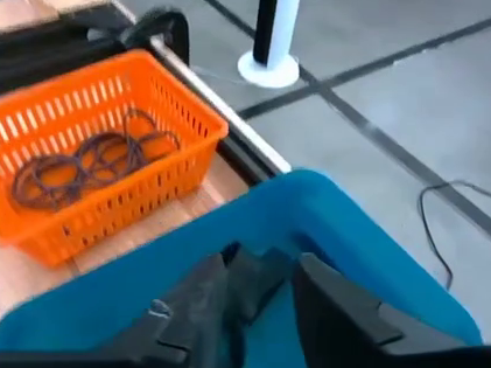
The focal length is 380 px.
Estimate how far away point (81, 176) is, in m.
0.281
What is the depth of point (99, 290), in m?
0.180
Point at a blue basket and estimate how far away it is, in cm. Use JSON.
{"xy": [295, 215], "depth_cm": 24.2}
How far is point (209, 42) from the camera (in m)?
1.984
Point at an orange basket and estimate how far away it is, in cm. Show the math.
Pixel: (34, 123)
Opposite edges: (55, 78), (129, 223)
Apparent size = sqrt((129 - 55)**2 + (223 - 78)**2) = 163 px
True size ~ 11.7 cm
Depth = focal length * true size / apparent size = 380 * 11.7 / 163 = 27.3 cm
